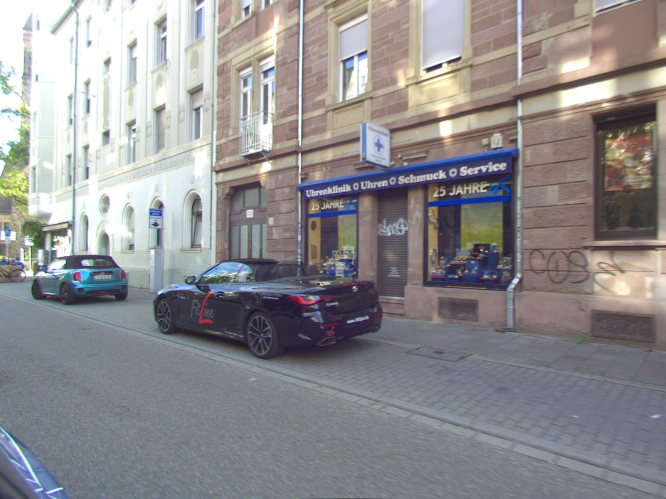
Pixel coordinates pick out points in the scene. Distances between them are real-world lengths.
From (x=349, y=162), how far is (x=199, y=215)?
8.06 m

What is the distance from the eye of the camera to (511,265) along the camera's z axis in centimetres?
753

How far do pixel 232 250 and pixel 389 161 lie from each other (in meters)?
6.76

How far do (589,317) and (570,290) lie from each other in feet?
1.57

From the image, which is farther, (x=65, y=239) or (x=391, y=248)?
(x=65, y=239)

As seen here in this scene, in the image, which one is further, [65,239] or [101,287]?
[65,239]

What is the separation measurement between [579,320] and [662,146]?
2729 millimetres

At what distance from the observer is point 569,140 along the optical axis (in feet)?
21.4

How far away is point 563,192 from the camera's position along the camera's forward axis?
658 cm

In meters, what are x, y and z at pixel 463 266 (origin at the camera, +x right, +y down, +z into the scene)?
(2.66, 0.34, 8.29)

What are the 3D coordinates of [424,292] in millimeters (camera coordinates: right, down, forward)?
(1885, 858, 8452)

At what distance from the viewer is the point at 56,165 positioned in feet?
90.9

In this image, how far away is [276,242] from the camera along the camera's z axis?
38.2ft

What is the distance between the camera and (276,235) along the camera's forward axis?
11.7 m

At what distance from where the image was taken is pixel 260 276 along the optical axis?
6596 mm

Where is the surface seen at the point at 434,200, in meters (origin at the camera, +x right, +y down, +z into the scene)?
(2.20, -1.02, 8.88)

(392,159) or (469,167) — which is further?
(392,159)

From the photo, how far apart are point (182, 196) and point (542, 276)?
13.1m

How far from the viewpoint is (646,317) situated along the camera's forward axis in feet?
19.2

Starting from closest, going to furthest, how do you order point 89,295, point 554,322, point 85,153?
point 554,322 → point 89,295 → point 85,153

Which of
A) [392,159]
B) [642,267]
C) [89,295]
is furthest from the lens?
[89,295]

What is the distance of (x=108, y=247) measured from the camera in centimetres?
2208

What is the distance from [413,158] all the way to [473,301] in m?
3.17
